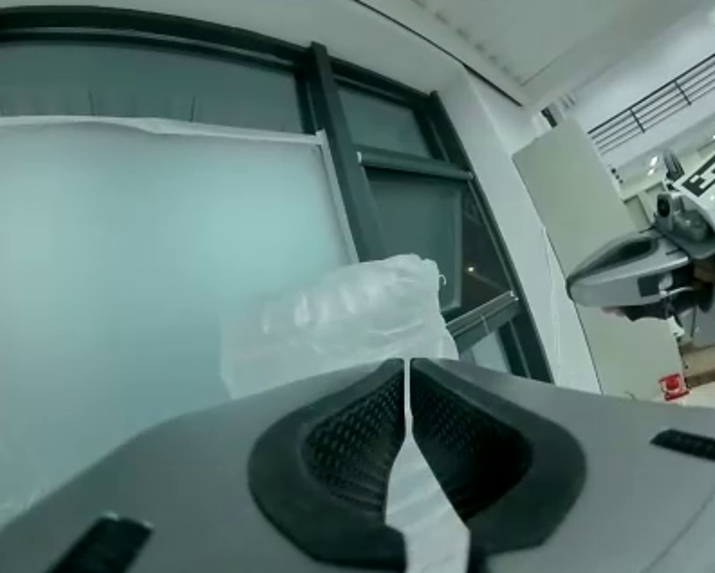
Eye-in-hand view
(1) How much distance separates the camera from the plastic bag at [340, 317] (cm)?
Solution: 25.7 cm
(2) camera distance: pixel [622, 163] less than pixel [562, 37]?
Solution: No
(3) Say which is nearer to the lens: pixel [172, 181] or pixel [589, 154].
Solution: Pixel [172, 181]
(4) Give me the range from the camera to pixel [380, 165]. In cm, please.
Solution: 104.9 cm
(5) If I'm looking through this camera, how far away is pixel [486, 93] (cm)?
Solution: 143.7 cm
